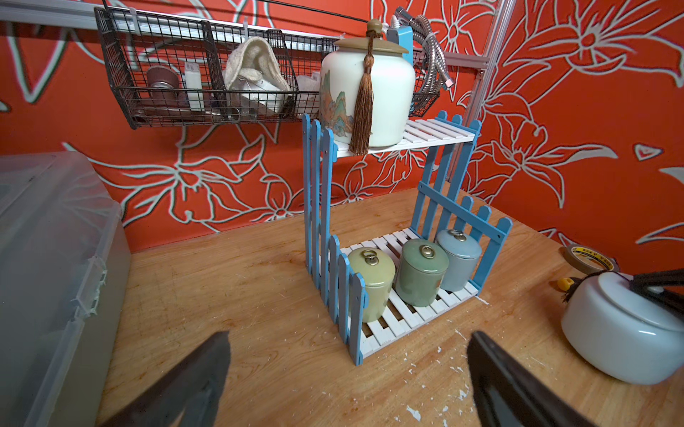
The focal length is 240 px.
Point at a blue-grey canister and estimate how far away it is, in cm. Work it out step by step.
Pixel: (459, 245)
Endpoints: (457, 230), (463, 288)
Apparent size = √((463 - 457)² + (288 - 230)²) = 58 px
Physical size ≈ 10.4 cm
Depth = focal length · physical size / apparent size = 240 · 10.4 / 58 = 43.0 cm
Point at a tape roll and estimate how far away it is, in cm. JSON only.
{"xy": [575, 249], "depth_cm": 62.6}
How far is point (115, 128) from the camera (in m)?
0.426
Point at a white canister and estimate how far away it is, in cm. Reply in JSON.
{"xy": [393, 74], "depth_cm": 27.7}
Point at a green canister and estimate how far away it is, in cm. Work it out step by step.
Pixel: (424, 265)
Endpoints: (408, 303), (431, 242)
Apparent size = √((431 - 408)² + (303 - 242)²) = 65 px
Physical size ≈ 10.9 cm
Depth = focal length · physical size / apparent size = 240 · 10.9 / 65 = 40.2 cm
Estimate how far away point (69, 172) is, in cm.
33.2
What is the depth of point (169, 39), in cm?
40.4
